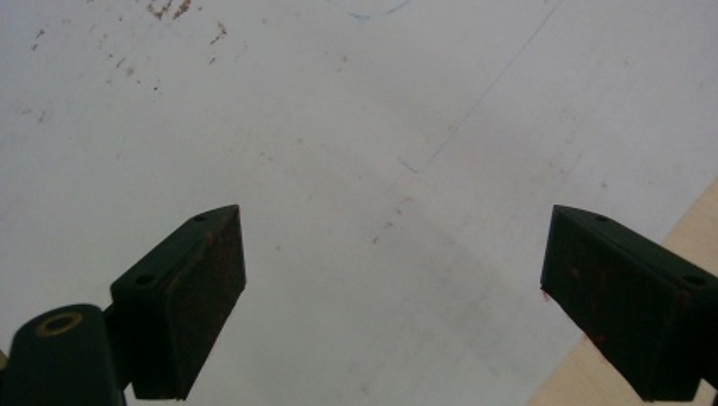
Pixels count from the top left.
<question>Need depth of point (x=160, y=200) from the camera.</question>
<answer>23.2 centimetres</answer>
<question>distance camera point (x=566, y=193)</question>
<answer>20.6 centimetres</answer>
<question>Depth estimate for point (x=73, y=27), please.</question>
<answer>25.3 centimetres</answer>
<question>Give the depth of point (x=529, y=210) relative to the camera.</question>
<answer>20.7 centimetres</answer>
